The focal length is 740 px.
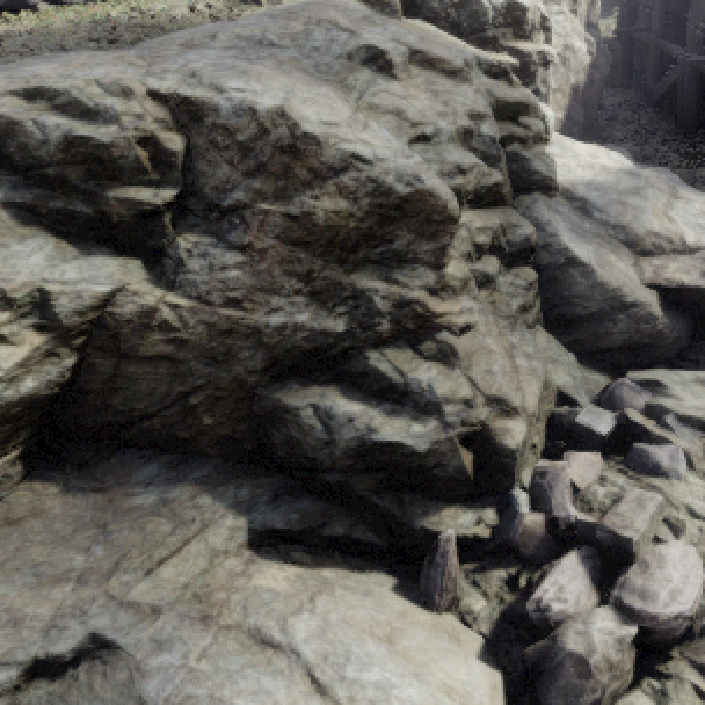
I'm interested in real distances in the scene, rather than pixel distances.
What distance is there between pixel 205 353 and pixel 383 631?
362 centimetres

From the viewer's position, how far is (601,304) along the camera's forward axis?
12039 millimetres

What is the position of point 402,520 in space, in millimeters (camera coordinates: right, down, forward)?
(672, 2012, 9447)

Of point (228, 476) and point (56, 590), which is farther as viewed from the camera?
point (228, 476)

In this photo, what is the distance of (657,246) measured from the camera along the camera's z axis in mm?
12744

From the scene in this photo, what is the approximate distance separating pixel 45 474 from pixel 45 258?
254 cm

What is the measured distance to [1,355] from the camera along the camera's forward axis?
7771mm

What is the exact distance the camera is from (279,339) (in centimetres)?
887

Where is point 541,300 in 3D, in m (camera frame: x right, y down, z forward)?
(3.24, -0.91, 12.28)

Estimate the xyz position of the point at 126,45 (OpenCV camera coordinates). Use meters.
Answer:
(-3.39, -4.71, 11.26)

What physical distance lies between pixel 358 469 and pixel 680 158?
15.1m

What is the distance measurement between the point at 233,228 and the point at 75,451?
3184mm

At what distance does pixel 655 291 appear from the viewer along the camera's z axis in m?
12.4

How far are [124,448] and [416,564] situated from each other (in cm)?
386

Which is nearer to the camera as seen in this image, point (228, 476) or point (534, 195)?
point (228, 476)

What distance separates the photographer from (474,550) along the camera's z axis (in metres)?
9.55

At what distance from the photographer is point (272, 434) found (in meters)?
9.49

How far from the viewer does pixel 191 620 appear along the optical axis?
8.30 m

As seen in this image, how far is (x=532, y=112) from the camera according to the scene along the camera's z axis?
13477 mm

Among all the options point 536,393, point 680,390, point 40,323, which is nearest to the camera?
point 40,323

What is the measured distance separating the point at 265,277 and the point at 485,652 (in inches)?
191

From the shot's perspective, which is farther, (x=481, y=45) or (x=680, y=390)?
(x=481, y=45)

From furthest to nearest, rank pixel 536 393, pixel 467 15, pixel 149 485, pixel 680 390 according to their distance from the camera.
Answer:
1. pixel 467 15
2. pixel 680 390
3. pixel 536 393
4. pixel 149 485
